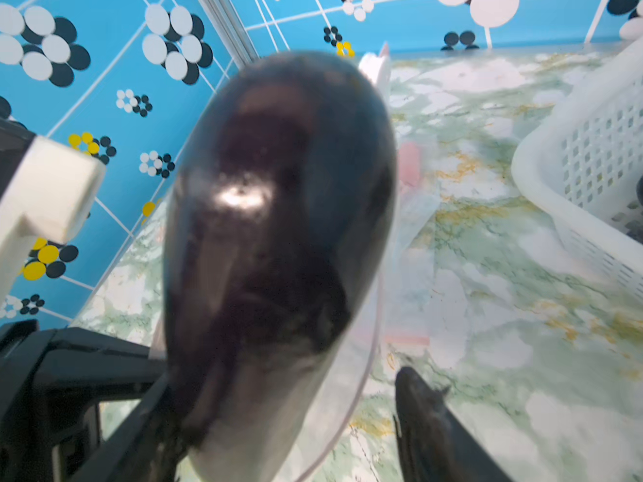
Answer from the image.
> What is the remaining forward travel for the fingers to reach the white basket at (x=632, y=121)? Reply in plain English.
193 millimetres more.
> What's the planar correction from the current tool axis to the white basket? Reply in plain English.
273 millimetres right and 27 millimetres up.
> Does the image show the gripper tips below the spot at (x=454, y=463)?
No.
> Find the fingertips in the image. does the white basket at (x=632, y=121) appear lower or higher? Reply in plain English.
In the image, the white basket at (x=632, y=121) appears higher than the fingertips.
